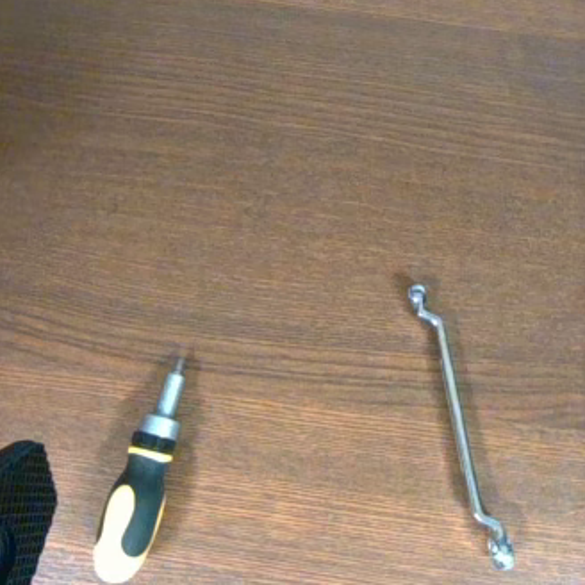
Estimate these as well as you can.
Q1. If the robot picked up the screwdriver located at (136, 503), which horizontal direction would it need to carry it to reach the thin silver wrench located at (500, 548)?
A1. right

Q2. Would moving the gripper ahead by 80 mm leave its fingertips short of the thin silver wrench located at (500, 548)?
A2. Yes

